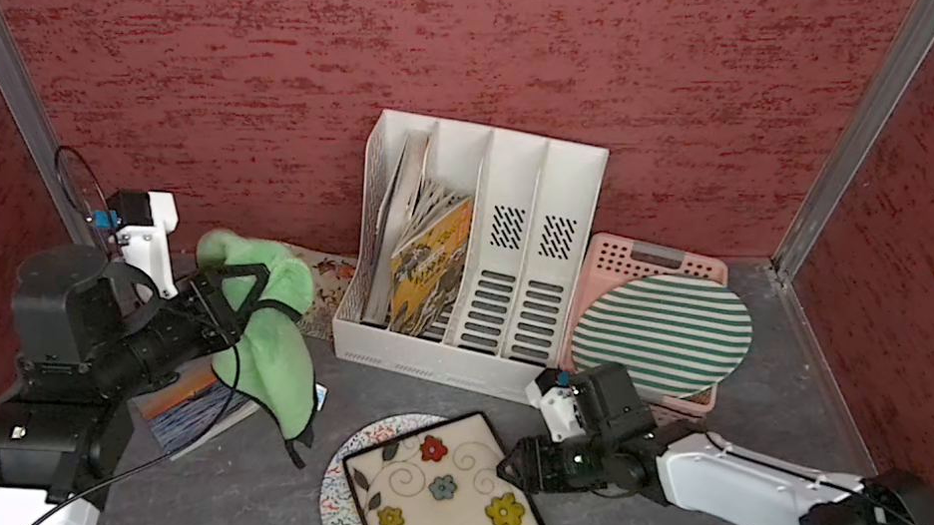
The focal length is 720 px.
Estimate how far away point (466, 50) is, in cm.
97.2
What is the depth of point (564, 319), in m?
1.11
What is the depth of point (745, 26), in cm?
94.7
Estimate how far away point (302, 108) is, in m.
1.05
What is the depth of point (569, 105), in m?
1.03
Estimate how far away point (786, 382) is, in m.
1.08
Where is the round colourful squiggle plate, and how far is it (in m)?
(344, 523), 0.925 m
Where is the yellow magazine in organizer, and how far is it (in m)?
(423, 272), 1.011 m
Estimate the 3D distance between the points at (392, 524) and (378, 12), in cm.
65.5
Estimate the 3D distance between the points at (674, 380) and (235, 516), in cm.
62.2
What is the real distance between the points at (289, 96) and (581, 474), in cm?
65.2
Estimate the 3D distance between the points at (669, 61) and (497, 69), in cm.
23.4
